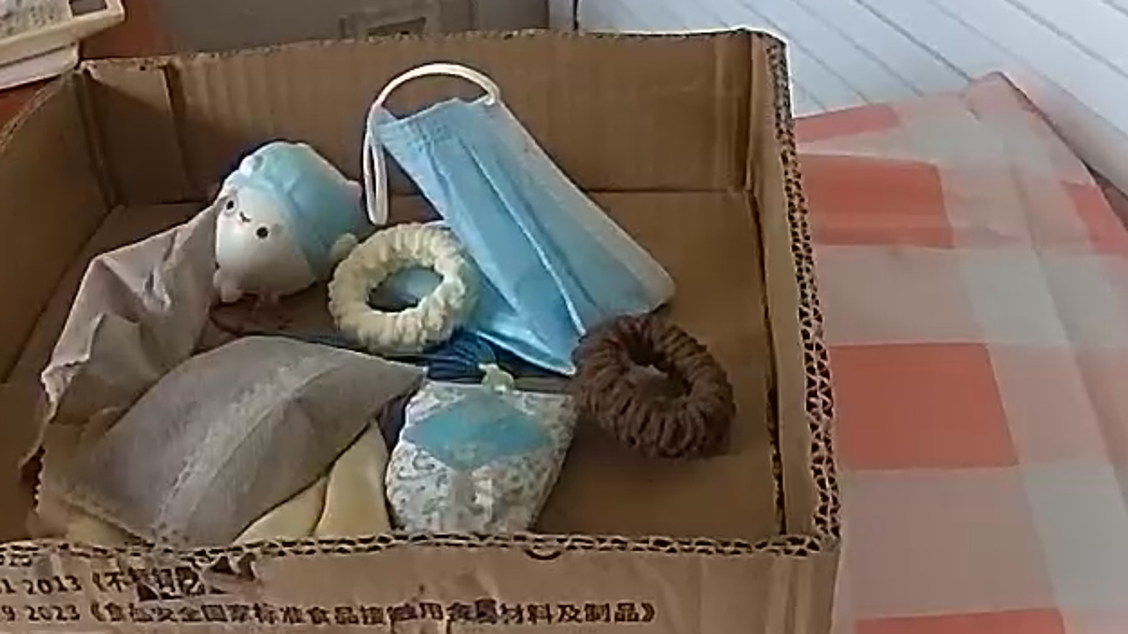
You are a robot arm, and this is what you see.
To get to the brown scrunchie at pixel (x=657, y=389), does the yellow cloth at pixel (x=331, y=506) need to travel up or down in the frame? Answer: up
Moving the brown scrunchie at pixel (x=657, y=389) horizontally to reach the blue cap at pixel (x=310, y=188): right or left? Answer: left
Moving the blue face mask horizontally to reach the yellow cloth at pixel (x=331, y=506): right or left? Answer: left
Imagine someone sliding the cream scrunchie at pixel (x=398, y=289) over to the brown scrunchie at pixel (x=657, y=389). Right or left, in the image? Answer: right
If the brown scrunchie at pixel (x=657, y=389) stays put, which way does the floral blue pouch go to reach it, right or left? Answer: right
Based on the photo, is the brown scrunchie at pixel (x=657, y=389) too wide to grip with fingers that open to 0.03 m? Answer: Yes.
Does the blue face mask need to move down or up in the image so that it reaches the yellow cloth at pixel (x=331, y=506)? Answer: down
